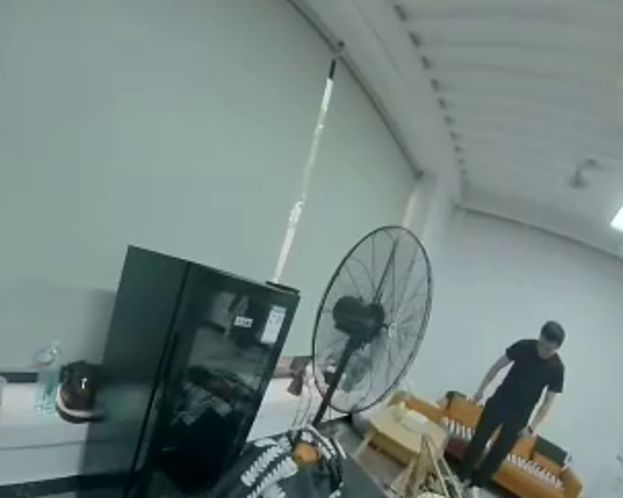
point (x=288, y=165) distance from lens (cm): 179.0
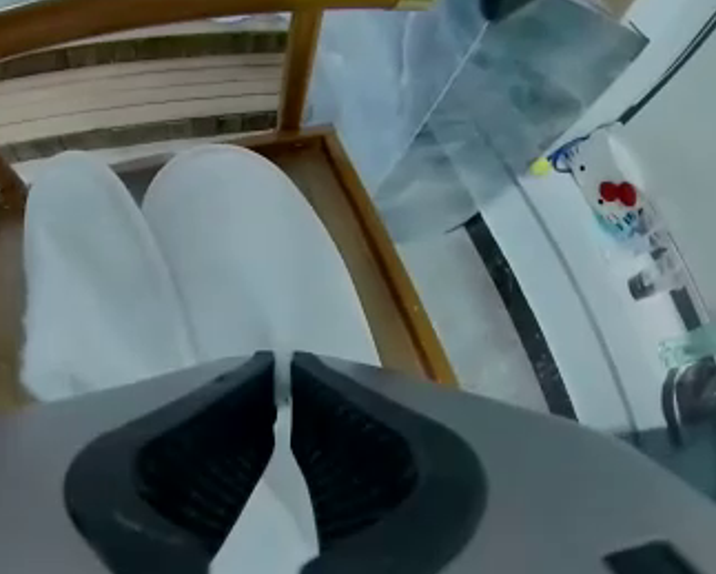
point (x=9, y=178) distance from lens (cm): 14.8
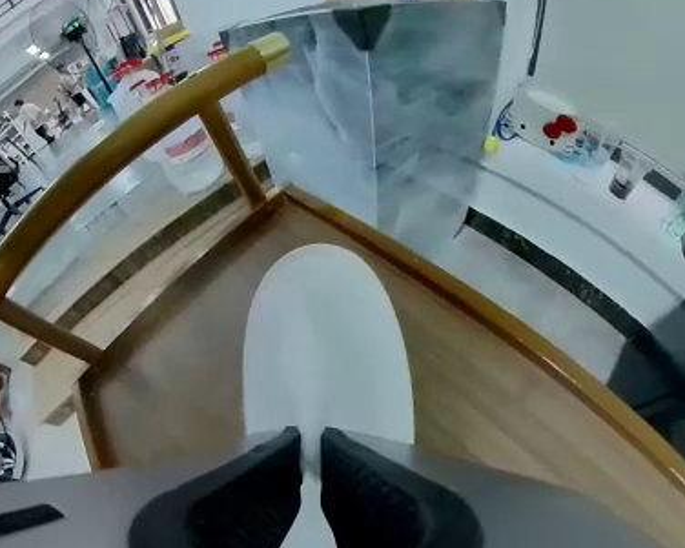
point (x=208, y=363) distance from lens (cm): 18.9
